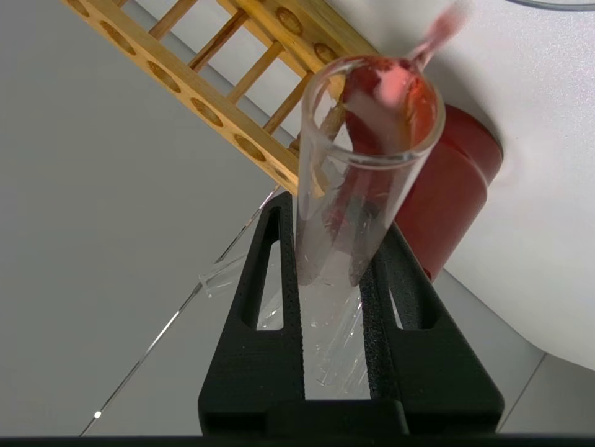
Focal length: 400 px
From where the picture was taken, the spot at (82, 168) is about 39.0 cm away.
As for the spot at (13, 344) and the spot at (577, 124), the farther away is the spot at (13, 344).
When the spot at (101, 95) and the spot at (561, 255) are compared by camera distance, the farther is the spot at (101, 95).
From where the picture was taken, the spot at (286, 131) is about 43.1 cm away.
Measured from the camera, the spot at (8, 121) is 37.5 cm away.
